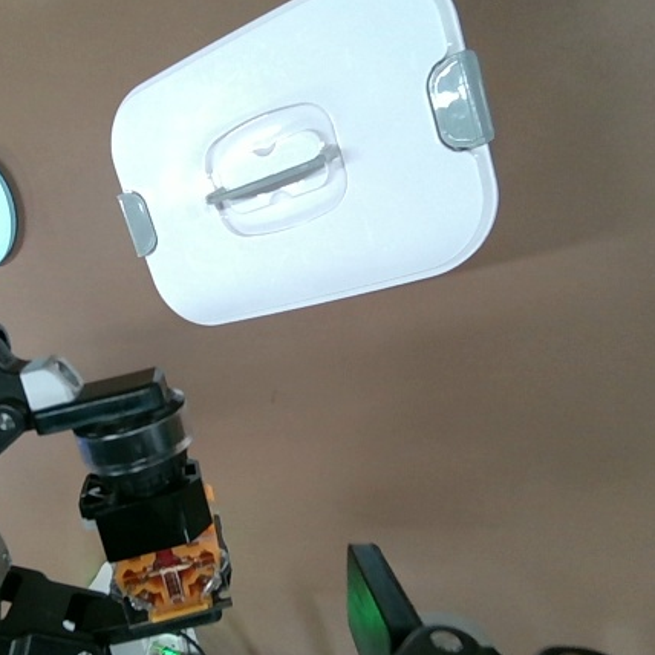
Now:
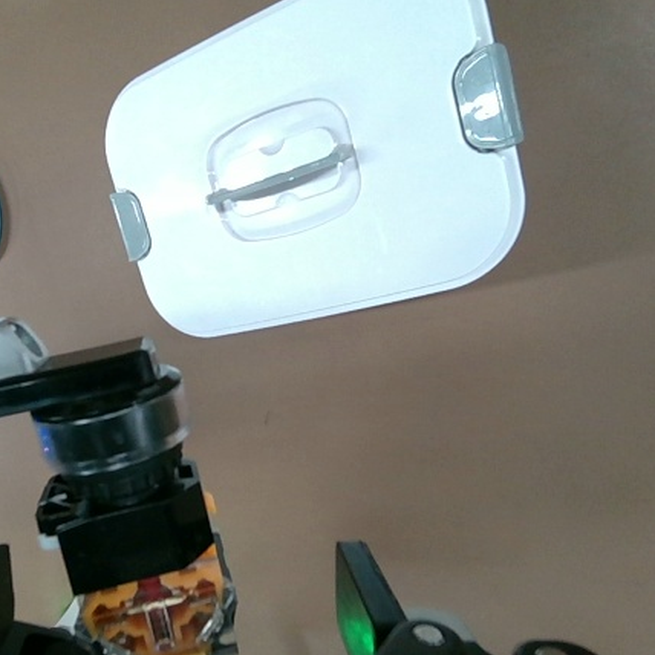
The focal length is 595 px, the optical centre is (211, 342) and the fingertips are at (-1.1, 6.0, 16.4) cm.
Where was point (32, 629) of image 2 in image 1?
[75, 590]
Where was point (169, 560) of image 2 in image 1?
[179, 536]
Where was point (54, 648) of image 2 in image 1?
[93, 603]
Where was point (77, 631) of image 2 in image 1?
[111, 589]
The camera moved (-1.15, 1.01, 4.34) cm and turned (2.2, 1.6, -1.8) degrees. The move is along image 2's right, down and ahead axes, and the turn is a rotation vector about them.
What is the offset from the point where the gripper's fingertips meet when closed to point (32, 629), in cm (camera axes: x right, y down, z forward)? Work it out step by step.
In image 1: (75, 590)
Lens distortion: too large to triangulate
Depth ~ 16.4 cm
Right of the camera = (x - centre x) * depth / focal length = (32 - 211) * 16.4 / 595 = -4.9 cm
Down from the camera = (y - centre y) * depth / focal length = (629 - 342) * 16.4 / 595 = 7.9 cm
From the fingertips = (right, down, depth) - fingertips = (-4.9, 7.9, 16.4) - (-1.1, 6.0, 16.4) = (-3.8, 1.9, 0.0) cm
Between the fingers? no
